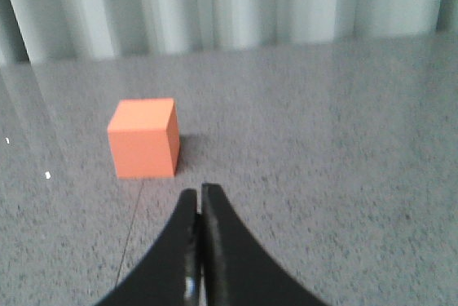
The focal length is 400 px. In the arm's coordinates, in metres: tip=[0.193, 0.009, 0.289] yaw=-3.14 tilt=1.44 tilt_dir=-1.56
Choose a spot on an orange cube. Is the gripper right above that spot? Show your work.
Orange cube: at (143, 130)
Where the gripper would land: below the image
Gap right in the image ≈ -0.068 m
Gap up in the image ≈ 0.248 m
Image right, in the arm's axes = (cos(yaw), sin(yaw)) = (cos(-3.14), sin(-3.14)) = (-1.000, -0.002)
Image up, in the arm's axes = (-sin(yaw), cos(yaw)) = (0.002, -1.000)
Move = gap right · image right + gap up · image up = -0.068 · (-1.000, -0.002) + 0.248 · (0.002, -1.000) = (0.068, -0.248) m
Goal = tip + move = (0.193, 0.009) + (0.068, -0.248) = (0.261, -0.239) m
Length of the move = √(0.068² + (-0.248)²) = 0.257 m
Lined up (within 0.02 m)? 0.257 ≥ 0.02, so no
